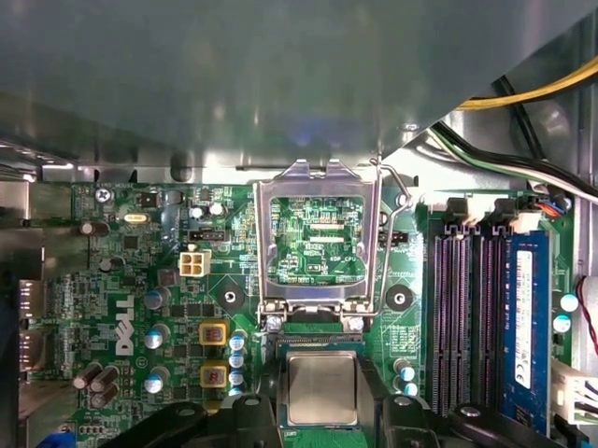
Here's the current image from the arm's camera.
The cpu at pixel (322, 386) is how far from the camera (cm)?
roughly 15.4 centimetres

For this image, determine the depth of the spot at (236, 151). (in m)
roughly 0.136 metres

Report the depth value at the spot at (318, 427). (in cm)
roughly 15.7 centimetres

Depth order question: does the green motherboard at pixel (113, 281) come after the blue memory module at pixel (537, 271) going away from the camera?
yes

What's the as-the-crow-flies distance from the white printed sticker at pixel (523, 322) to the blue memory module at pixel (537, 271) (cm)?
roughly 2.2 centimetres

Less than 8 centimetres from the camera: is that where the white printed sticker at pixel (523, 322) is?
no

